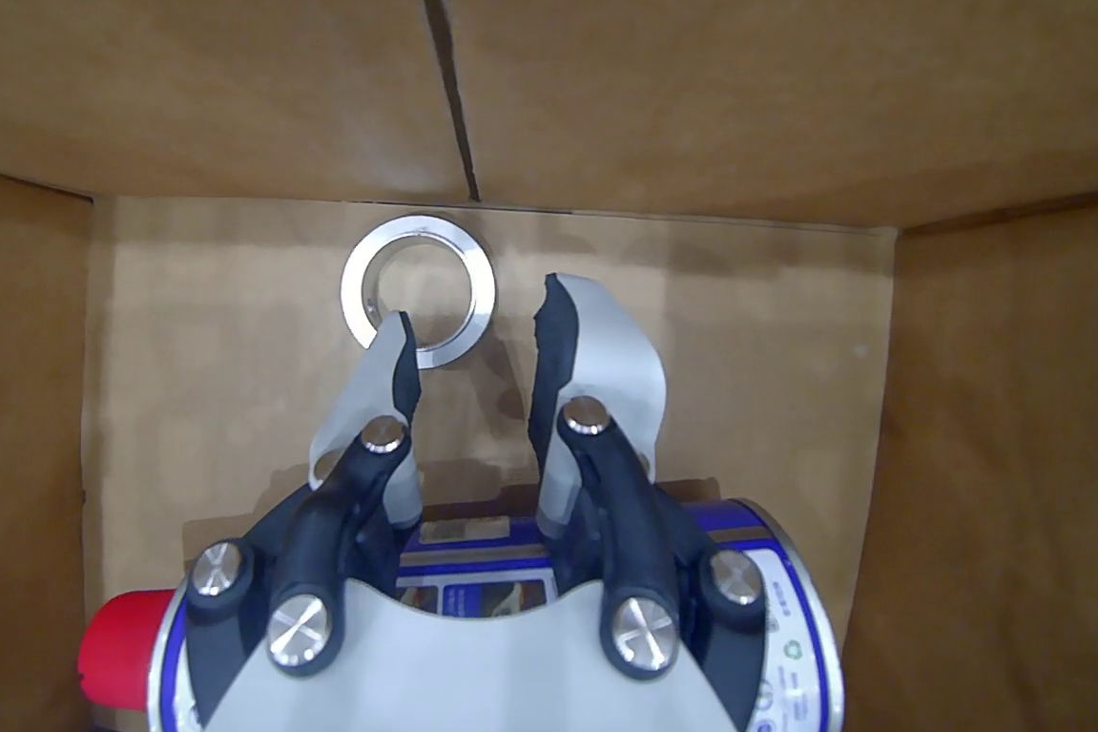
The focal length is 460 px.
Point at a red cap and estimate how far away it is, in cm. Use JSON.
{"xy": [118, 640], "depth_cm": 12.2}
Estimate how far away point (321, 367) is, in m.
0.157
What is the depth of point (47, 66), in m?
0.070
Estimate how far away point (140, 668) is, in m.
0.117
